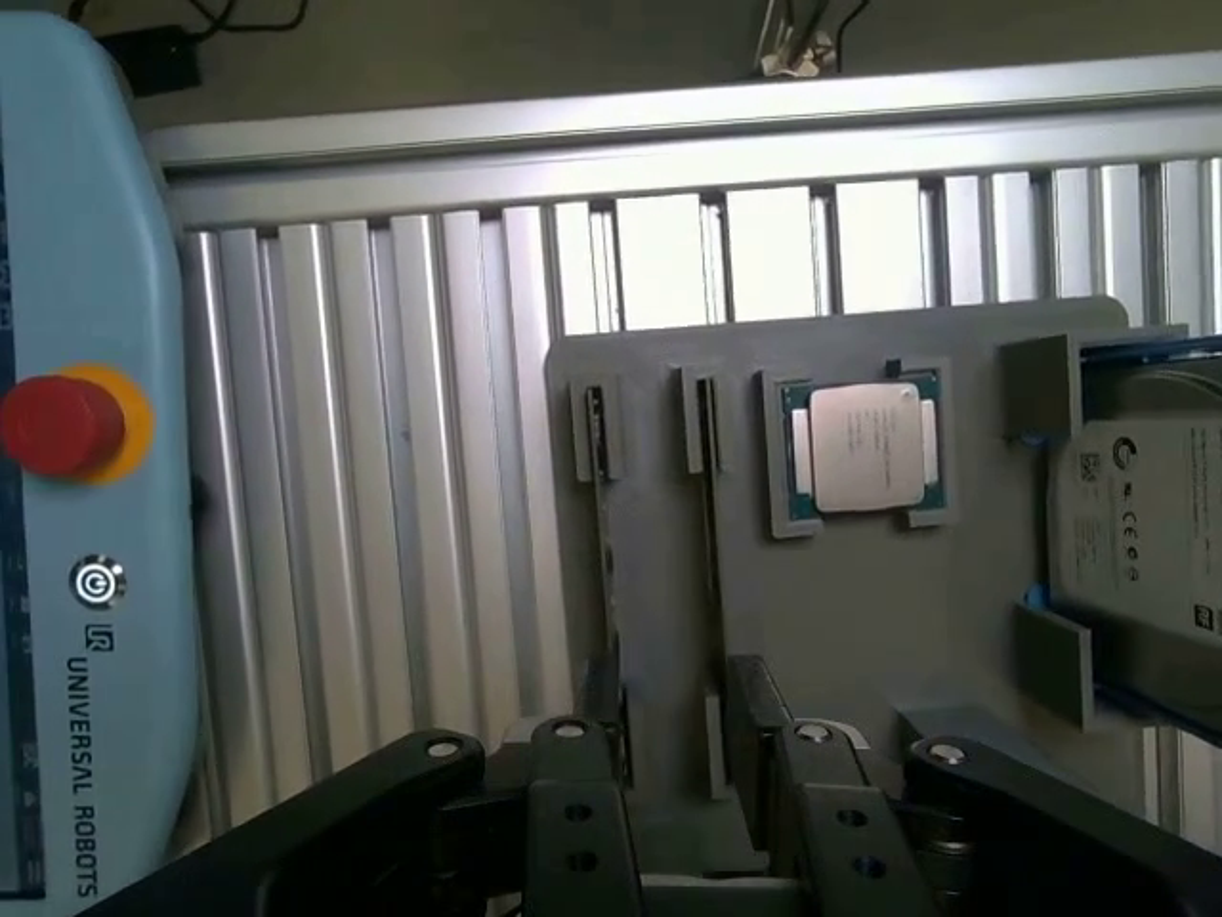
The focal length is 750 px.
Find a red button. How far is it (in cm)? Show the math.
Pixel: (62, 425)
Edge pixels: (63, 377), (63, 476)
Size in pixels = 476 - 377 = 99 px
True size: about 2.8 cm
Distance from the camera = focal length * true size / size in pixels = 750 * 2.8 / 99 = 21.2 cm
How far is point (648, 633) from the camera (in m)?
0.27
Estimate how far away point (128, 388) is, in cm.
22.9
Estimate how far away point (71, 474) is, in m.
0.22
